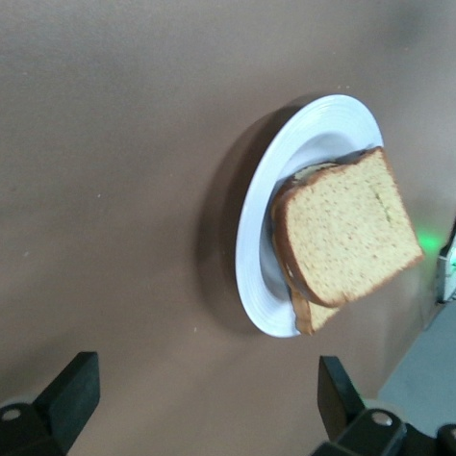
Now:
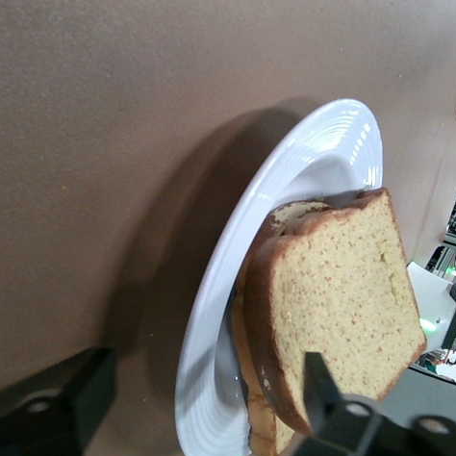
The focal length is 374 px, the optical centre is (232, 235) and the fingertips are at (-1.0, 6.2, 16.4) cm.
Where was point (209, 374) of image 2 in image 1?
[257, 270]
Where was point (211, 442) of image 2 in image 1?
[267, 316]
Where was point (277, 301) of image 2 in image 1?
[291, 225]
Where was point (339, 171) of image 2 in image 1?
[340, 140]
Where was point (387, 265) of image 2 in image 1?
[381, 200]
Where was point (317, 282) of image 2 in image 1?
[319, 213]
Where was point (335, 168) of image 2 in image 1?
[336, 139]
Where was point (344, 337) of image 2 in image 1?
[343, 247]
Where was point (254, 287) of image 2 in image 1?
[278, 218]
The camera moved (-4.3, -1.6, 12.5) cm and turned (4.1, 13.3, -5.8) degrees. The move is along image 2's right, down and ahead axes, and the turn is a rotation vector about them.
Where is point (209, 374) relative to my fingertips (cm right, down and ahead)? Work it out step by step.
In image 1: (257, 270)
Lens distortion: small
Without the rotation = (257, 270) rotated by (-4.1, -13.3, 5.8) degrees = (164, 296)
Shift in y = 296 - 374 = -78 px
Pixels from centre = 296 - 235 = 61 px
Depth = (focal length × move down - pixels from centre × move ahead) / shift = (374 × (-1.6) - 61 × 12.5) / (-78) = (-598.4 - 762.5) / (-78) = -1360.9 / (-78) = 17.4 cm
Right of the camera = (x - centre x) × depth / focal length = (209 - 232) × 17.4 / 374 = -1.1 cm
Down from the camera = (y - centre y) × depth / focal length = (374 - 235) × 17.4 / 374 = 6.5 cm
Offset = (right, down, depth) - fingertips = (-1.1, 6.5, 17.4) - (-1.0, 6.2, 16.4) = (-0.1, 0.3, 1.0) cm
If I closed now, would that point be between the fingertips? maybe
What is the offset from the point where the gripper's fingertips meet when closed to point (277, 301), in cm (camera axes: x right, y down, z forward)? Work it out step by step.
In image 1: (291, 225)
Lens distortion: small
Without the rotation = (291, 225) rotated by (-4.1, -13.3, 5.8) degrees = (203, 253)
Shift in x = 203 - 277 = -74 px
Pixels from centre = 203 - 232 = -29 px
Depth = (focal length × move right - pixels from centre × move ahead) / shift = (374 × (-4.3) - (-29) × 12.5) / (-74) = (-1608.2 - (-362.5)) / (-74) = -1245.7 / (-74) = 16.8 cm
Right of the camera = (x - centre x) × depth / focal length = (277 - 232) × 16.8 / 374 = 2.0 cm
Down from the camera = (y - centre y) × depth / focal length = (301 - 235) × 16.8 / 374 = 3.0 cm
Offset = (right, down, depth) - fingertips = (2.0, 3.0, 16.8) - (-1.0, 6.2, 16.4) = (3.0, -3.2, 0.4) cm
If I closed now, would that point be between the fingertips? no
